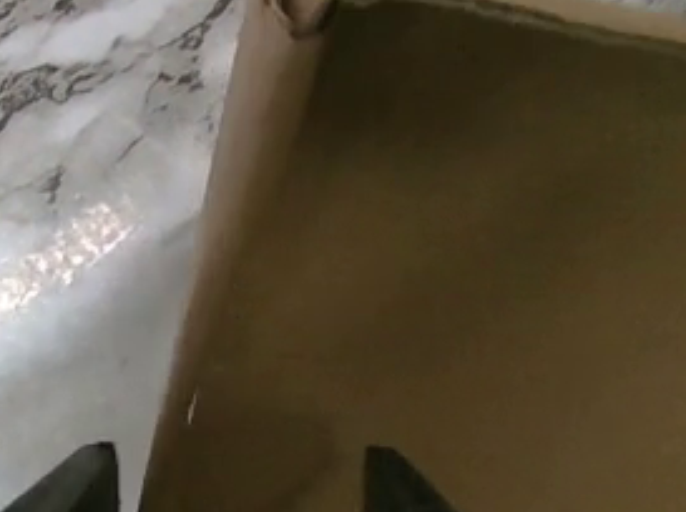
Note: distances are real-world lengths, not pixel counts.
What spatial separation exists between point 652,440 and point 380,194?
79 mm

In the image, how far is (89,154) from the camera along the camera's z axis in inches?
7.88

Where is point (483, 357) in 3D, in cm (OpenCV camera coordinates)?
(2.6, 1.9, 18.8)

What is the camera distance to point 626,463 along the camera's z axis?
0.203 m

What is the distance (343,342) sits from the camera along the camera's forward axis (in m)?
0.183

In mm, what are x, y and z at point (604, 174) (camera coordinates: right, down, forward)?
(45, -14, 177)

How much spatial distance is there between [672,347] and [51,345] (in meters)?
0.123

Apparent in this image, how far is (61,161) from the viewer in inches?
7.86

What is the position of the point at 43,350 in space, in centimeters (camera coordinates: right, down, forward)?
(-6.2, 1.9, 19.9)

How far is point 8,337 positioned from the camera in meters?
0.198

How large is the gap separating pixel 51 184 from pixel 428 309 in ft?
0.265

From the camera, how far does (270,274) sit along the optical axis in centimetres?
17.8

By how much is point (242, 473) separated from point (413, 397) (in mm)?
38

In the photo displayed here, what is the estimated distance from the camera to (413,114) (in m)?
0.168

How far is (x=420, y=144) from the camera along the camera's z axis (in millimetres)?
171

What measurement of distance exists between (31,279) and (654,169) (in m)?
0.122

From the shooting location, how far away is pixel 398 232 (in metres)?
0.176

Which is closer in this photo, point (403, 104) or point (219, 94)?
point (403, 104)

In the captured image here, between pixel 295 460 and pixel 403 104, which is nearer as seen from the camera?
pixel 403 104

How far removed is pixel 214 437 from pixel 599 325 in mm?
77
